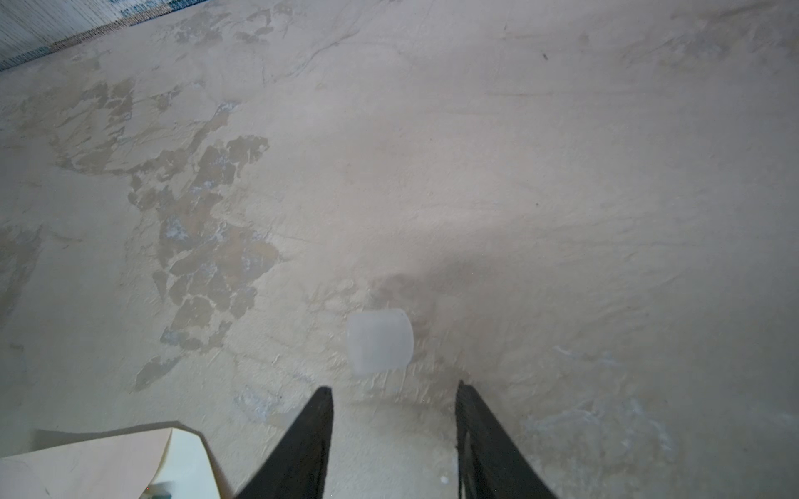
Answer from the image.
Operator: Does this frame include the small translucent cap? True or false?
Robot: true
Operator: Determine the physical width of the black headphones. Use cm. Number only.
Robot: can't see any black headphones
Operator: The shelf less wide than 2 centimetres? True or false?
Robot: no shelf in view
